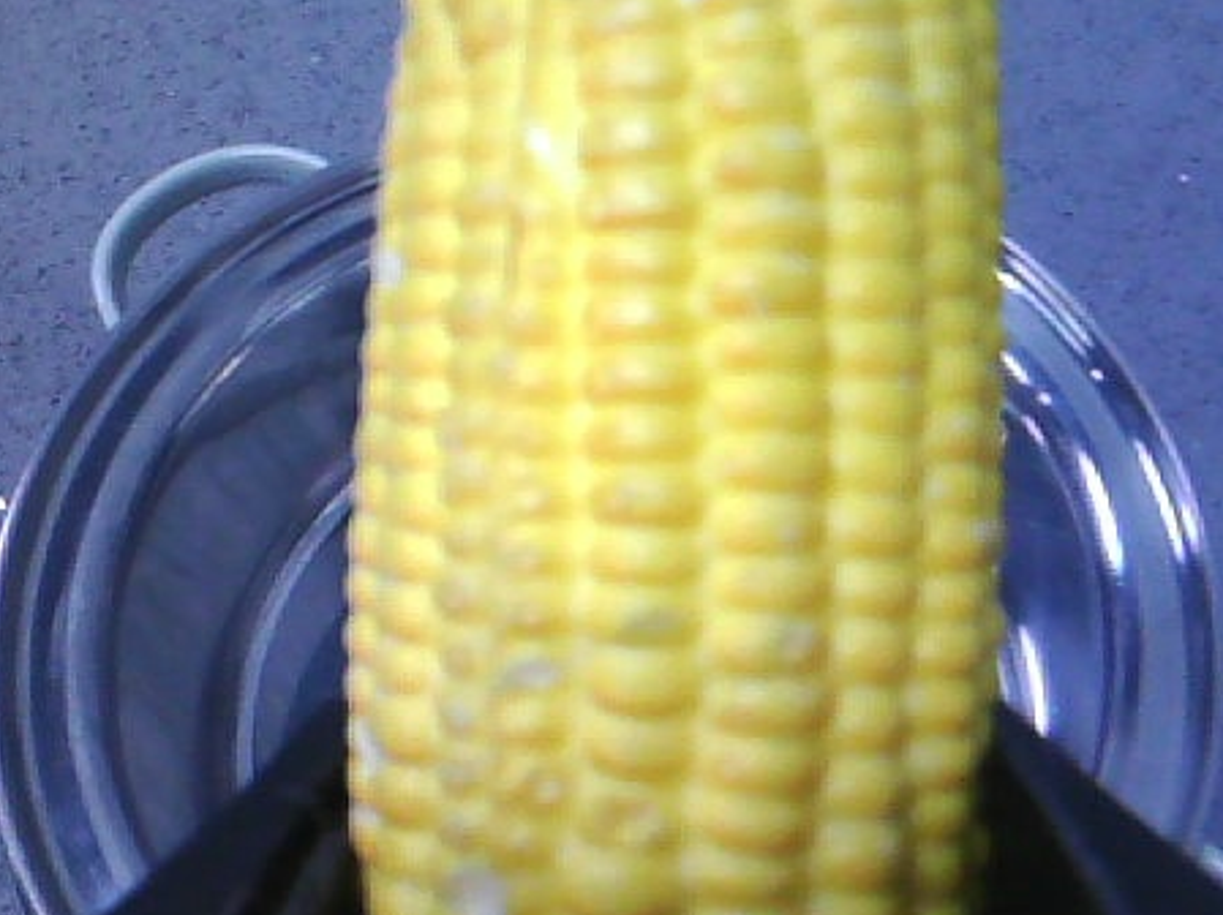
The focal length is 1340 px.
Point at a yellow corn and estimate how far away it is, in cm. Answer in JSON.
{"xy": [679, 428], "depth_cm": 8.1}
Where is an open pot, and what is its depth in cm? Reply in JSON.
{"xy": [121, 592], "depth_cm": 27.3}
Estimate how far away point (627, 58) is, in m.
0.083
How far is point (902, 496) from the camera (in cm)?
8.5
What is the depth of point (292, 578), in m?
0.319
